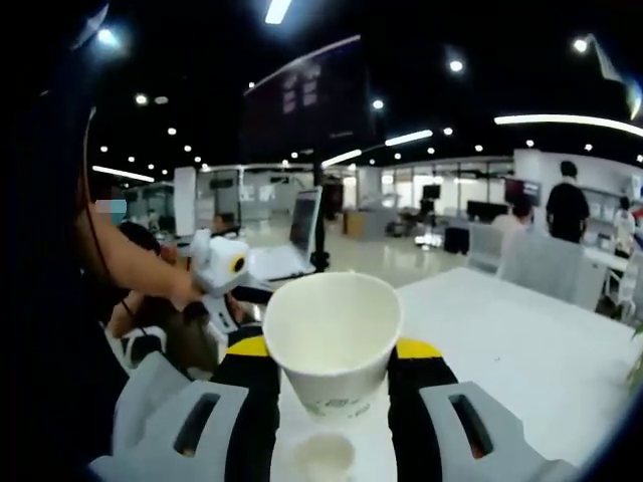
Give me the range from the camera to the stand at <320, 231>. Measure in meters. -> 0.768 meters
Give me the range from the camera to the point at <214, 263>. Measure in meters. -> 0.271 meters
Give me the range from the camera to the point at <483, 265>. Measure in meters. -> 1.744 meters
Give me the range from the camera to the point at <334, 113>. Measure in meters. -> 0.500 meters
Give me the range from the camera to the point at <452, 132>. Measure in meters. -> 3.577 meters
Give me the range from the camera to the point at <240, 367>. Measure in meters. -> 0.074 meters
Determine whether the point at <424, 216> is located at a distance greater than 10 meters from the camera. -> no
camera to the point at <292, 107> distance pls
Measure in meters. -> 0.572 meters
